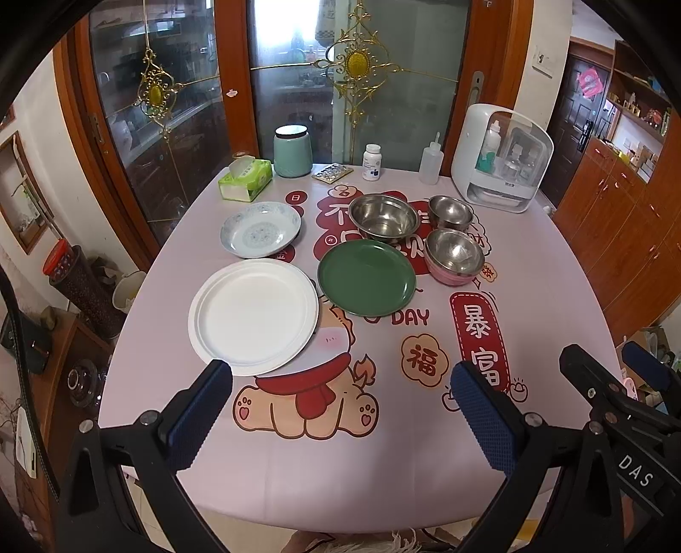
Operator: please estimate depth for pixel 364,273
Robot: 48.0 centimeters
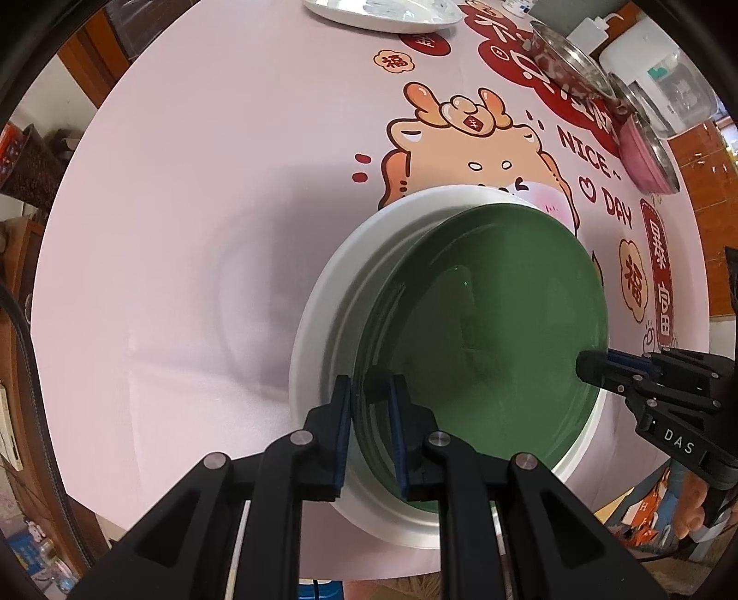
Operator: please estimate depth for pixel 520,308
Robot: 14.4 centimeters
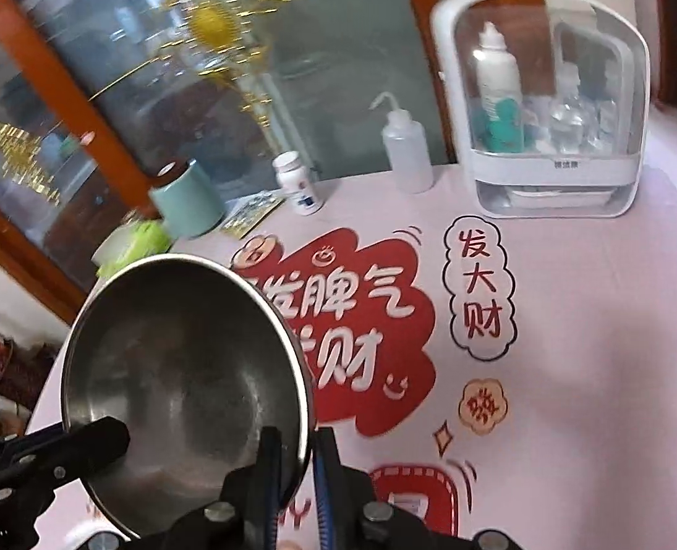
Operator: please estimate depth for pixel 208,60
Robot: 52.9 centimeters
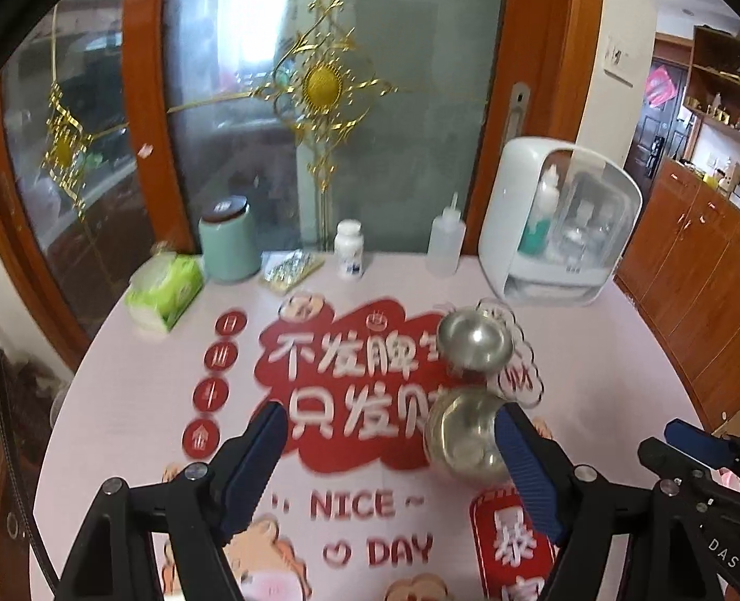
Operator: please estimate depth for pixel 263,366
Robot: 43.4 centimeters
